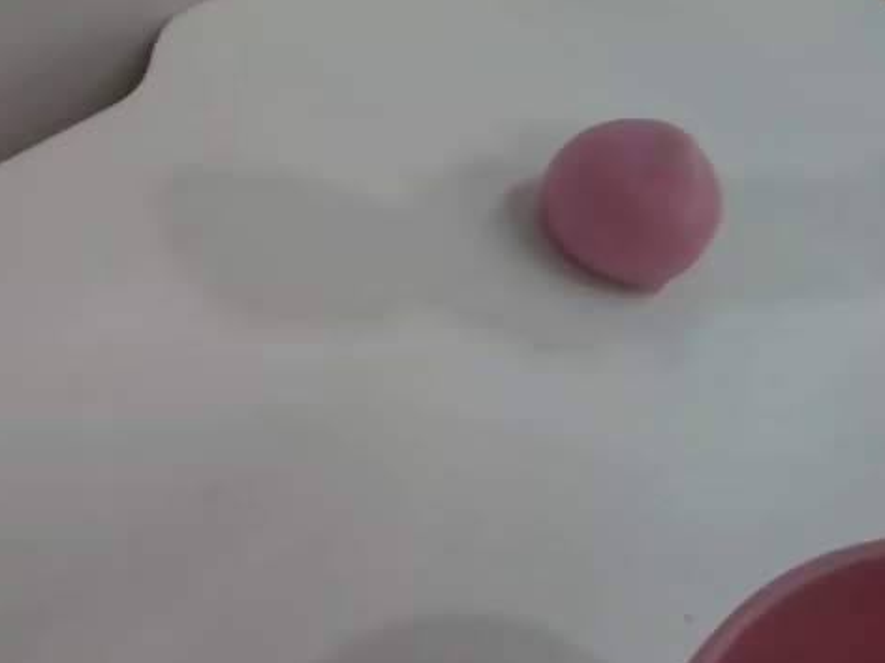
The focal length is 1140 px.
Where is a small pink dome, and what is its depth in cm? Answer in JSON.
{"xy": [634, 200], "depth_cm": 41.5}
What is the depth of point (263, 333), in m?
0.378
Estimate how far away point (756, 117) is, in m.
0.540
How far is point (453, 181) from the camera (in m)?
0.453
